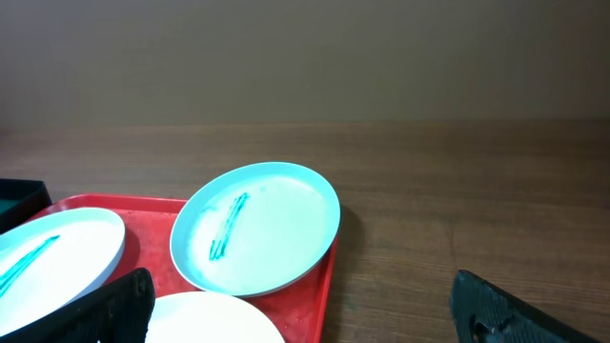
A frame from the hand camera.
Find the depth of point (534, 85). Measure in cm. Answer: 51.3 centimetres, roughly.
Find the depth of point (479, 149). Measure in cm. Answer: 47.2 centimetres, roughly.
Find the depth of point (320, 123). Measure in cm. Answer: 61.5 centimetres, roughly.
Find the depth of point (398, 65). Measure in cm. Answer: 53.4 centimetres, roughly.
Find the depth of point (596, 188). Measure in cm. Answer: 36.8 centimetres, roughly.
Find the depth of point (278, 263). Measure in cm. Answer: 30.6 centimetres, roughly.
